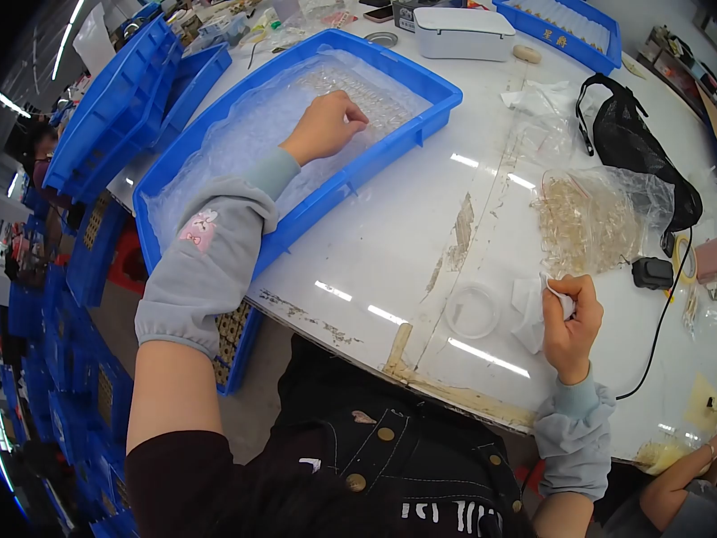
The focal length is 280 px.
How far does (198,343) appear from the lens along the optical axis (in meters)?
0.212

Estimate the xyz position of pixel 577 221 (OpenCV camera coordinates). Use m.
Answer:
(0.319, -0.073, 0.306)

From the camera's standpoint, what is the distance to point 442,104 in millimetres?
322

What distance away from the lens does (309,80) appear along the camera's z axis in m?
0.454

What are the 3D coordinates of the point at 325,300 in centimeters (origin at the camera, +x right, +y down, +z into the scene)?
(-4.5, 4.2, 36.7)

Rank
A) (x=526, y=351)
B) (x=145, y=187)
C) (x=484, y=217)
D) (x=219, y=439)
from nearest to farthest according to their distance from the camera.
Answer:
(x=219, y=439) → (x=526, y=351) → (x=484, y=217) → (x=145, y=187)

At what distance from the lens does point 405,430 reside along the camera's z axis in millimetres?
221

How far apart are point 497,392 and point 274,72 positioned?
26.91 inches

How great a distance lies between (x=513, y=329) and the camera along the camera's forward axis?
0.308 meters

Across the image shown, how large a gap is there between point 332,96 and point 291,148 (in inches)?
3.67

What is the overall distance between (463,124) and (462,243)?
21.2cm

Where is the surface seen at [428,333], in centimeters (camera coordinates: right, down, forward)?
(8.8, 8.1, 33.3)

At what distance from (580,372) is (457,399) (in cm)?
16.1

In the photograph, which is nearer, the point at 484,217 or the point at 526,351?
the point at 526,351

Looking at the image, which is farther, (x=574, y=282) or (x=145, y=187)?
(x=145, y=187)

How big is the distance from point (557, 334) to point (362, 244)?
267mm

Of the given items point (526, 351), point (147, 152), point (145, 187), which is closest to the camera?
point (526, 351)

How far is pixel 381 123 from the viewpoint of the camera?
0.395m

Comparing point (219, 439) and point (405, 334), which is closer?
point (219, 439)

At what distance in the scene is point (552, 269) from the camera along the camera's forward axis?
31.0 cm

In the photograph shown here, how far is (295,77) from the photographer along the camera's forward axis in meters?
0.472

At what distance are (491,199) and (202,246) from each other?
370 millimetres

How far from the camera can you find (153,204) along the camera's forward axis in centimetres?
45.4
